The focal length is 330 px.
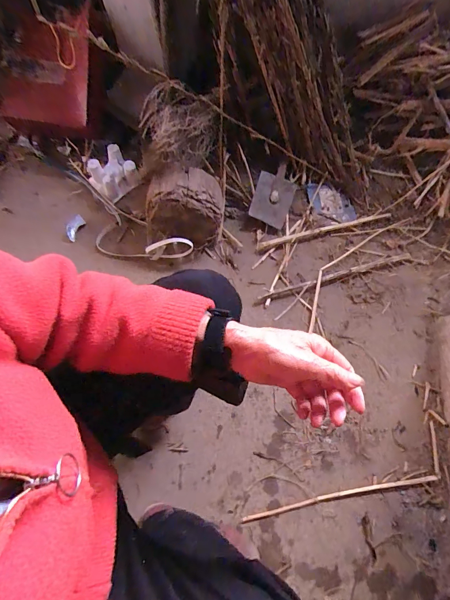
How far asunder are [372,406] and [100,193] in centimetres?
90.9

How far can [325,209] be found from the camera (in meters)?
0.94

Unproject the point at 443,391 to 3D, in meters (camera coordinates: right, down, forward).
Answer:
(0.495, 0.206, 0.750)

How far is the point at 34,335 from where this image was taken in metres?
0.30

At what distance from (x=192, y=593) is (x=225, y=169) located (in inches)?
35.14

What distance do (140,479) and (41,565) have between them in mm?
541

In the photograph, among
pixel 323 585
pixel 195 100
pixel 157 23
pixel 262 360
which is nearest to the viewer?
pixel 262 360

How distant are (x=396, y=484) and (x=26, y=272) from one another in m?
0.78

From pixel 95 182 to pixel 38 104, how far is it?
0.34 meters

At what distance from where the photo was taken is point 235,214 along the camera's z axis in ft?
3.02

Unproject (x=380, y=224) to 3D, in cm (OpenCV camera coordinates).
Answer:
(43.0, -20.8, 92.0)

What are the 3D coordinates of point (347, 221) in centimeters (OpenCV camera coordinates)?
(34.6, -22.2, 93.9)

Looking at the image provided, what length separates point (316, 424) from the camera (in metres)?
0.33

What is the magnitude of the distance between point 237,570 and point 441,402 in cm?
59.6

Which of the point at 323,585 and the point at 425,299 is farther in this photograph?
the point at 425,299

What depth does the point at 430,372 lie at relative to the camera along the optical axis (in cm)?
78.6

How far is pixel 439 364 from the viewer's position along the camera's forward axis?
2.536ft

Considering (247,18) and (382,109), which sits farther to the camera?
(382,109)

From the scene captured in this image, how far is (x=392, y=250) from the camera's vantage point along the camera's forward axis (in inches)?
35.19

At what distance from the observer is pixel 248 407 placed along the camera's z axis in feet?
2.50

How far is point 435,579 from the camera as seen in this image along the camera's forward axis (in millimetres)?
640

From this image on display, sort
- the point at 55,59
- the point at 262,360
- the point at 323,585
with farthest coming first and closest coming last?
the point at 55,59 > the point at 323,585 > the point at 262,360

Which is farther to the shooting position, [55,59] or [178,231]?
[55,59]
